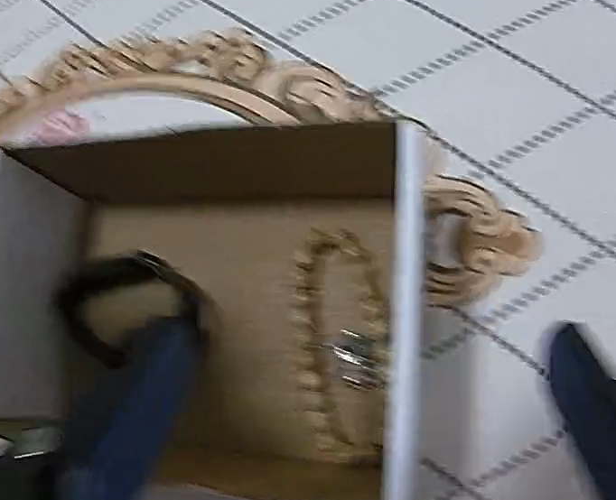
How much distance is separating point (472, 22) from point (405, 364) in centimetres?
18.1

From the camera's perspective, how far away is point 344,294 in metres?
0.231

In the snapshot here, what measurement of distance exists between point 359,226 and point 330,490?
0.112 metres

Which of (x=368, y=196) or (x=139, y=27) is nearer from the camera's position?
(x=368, y=196)

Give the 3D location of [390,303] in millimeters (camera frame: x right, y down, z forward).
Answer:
(33, 22, 223)

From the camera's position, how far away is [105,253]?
26.4 centimetres

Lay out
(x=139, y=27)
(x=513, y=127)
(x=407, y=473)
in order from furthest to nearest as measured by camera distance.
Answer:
(x=139, y=27), (x=513, y=127), (x=407, y=473)

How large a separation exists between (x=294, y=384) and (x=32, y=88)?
0.244 meters

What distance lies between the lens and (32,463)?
0.080m

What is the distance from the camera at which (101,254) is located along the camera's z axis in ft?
0.868

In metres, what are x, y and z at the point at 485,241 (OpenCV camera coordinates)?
(0.074, -0.003, 0.224)

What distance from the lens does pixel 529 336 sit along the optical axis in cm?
21.1

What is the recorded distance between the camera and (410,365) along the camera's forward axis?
0.500 feet

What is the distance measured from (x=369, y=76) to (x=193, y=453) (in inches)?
7.40

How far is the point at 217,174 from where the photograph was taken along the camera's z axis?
22.3cm

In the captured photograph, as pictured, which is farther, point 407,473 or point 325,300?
point 325,300

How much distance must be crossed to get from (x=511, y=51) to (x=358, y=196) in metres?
0.104

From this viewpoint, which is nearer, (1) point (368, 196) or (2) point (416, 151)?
(2) point (416, 151)

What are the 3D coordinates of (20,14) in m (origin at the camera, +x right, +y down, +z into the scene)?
(-0.212, -0.160, 0.334)

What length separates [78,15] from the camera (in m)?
0.316

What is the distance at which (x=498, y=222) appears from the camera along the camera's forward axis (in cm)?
22.4

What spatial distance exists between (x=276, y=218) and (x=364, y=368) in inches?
2.99

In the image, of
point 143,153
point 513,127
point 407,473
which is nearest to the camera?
point 407,473
